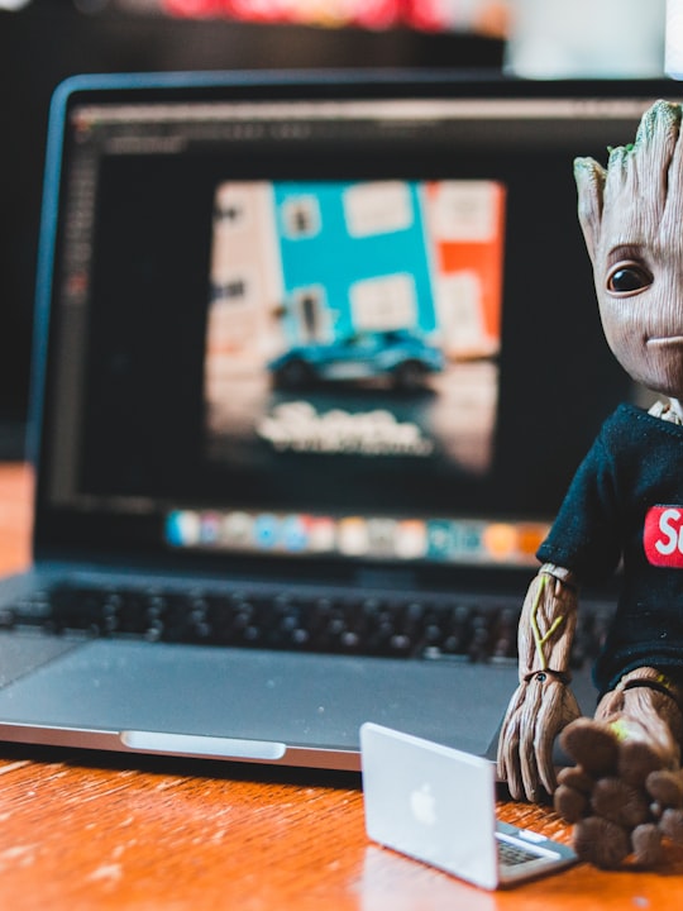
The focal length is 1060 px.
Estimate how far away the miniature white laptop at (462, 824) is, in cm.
35.1
